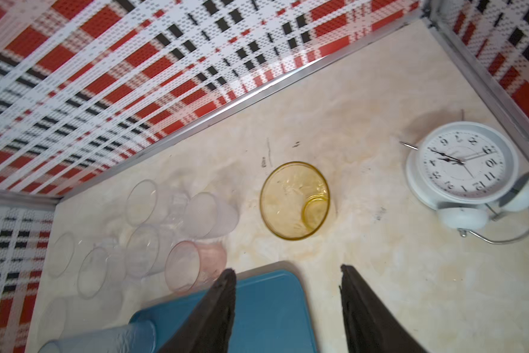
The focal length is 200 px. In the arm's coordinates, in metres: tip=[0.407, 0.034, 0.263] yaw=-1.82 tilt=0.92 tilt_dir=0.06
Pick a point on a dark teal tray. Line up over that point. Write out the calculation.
Dark teal tray: at (273, 327)
Where the gripper would land: (345, 269)
Offset right in the image ≈ -0.120 m
Offset up in the image ≈ -0.081 m
Image right, in the arm's axes = (cos(yaw), sin(yaw)) = (cos(-1.82), sin(-1.82)) = (-0.247, -0.969)
Image up, in the arm's axes = (-sin(yaw), cos(yaw)) = (0.969, -0.247)
Move = offset right × image right + offset up × image up = -0.120 × (-0.247, -0.969) + (-0.081) × (0.969, -0.247) = (-0.049, 0.136) m
Target = tip + move = (0.407, 0.034) + (-0.049, 0.136) = (0.358, 0.170) m
Distance to move = √((-0.049)² + 0.136²) = 0.145 m
Lined up before the move (within 0.02 m)? 0.145 ≥ 0.02, so no
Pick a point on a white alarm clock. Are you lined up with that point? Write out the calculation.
White alarm clock: at (462, 163)
Where the gripper would land: (345, 269)
Offset right in the image ≈ 0.163 m
Offset up in the image ≈ 0.120 m
Image right, in the arm's axes = (cos(yaw), sin(yaw)) = (cos(-1.82), sin(-1.82)) = (-0.247, -0.969)
Image up, in the arm's axes = (-sin(yaw), cos(yaw)) = (0.969, -0.247)
Move = offset right × image right + offset up × image up = 0.163 × (-0.247, -0.969) + 0.120 × (0.969, -0.247) = (0.076, -0.188) m
Target = tip + move = (0.407, 0.034) + (0.076, -0.188) = (0.483, -0.154) m
Distance to move = √(0.076² + (-0.188)²) = 0.203 m
Lined up (within 0.02 m)? 0.203 ≥ 0.02, so no
